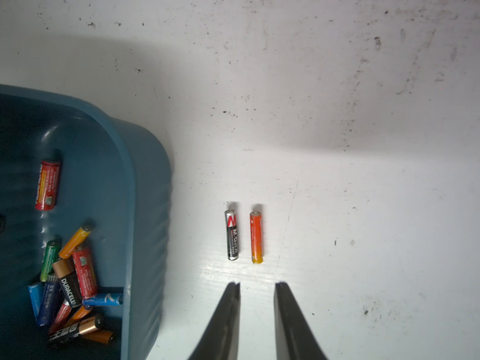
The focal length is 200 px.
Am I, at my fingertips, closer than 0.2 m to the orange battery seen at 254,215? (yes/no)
Yes.
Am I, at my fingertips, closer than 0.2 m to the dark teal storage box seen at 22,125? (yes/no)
No.
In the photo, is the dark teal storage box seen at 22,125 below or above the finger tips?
Above.
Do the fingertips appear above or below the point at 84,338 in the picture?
Above.
